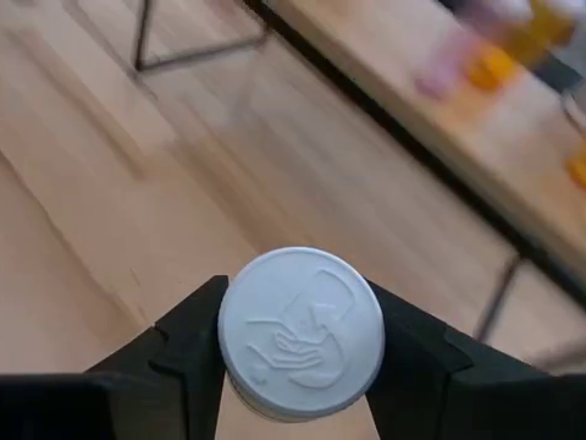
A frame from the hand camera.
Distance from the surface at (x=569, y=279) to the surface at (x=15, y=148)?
About 37.7 cm

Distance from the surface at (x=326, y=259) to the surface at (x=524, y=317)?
About 40.5 cm

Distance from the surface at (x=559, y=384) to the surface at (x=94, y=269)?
About 25.9 cm

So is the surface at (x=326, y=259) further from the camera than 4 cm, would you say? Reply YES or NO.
YES

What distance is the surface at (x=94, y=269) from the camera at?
About 24.8 cm

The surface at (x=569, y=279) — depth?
About 24.7 cm

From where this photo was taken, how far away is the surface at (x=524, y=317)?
About 41.1 cm

